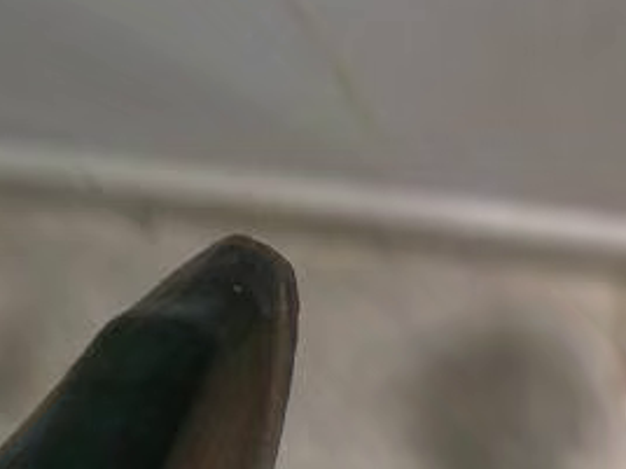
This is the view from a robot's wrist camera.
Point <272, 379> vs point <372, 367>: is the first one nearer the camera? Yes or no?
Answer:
yes
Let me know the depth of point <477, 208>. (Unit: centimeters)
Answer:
61.9
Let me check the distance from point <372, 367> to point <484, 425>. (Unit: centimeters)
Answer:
9.4
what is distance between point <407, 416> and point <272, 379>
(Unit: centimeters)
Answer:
61.1
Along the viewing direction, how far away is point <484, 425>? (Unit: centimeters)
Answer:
67.5
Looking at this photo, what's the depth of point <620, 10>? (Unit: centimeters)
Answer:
37.0
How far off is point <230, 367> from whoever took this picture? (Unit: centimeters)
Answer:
7.9
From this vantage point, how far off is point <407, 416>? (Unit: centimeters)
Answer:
69.0
